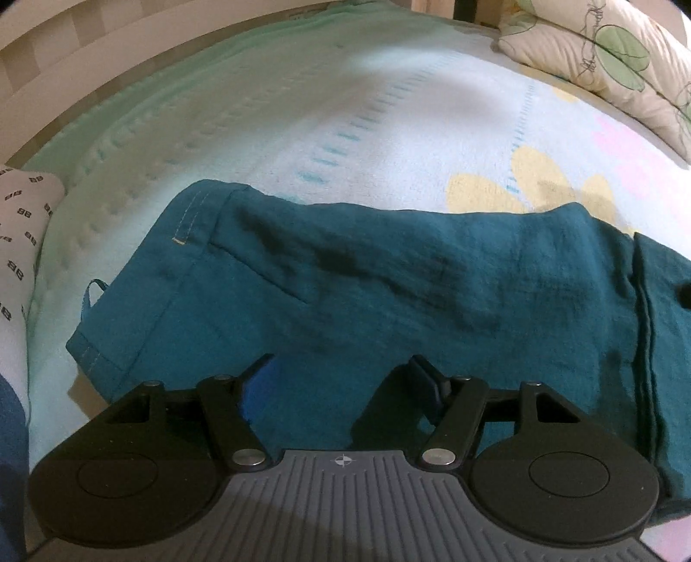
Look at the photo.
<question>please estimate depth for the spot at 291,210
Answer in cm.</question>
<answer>17.9 centimeters</answer>
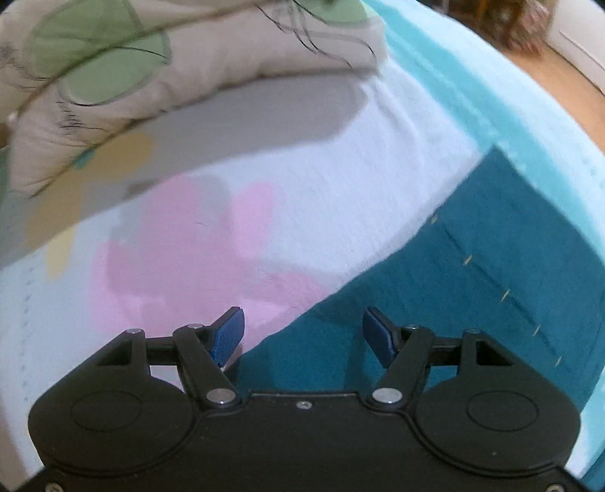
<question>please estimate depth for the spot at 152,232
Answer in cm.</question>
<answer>21.6 centimeters</answer>
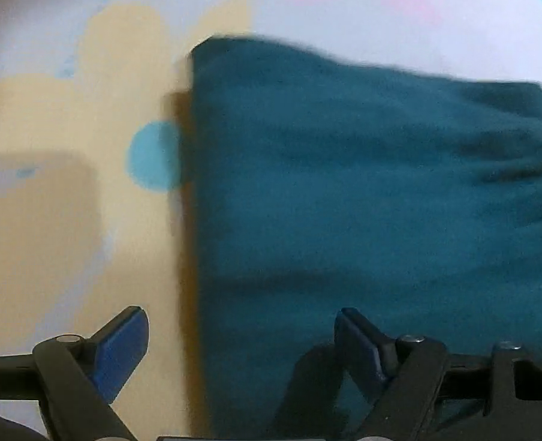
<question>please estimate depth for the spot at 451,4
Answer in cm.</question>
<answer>39.9 centimeters</answer>
